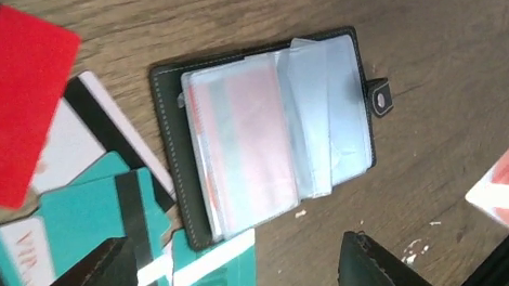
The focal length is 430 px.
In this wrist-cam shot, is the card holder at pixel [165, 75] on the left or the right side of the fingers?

Left.

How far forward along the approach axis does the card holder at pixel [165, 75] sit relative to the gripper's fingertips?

It's 14 centimeters.

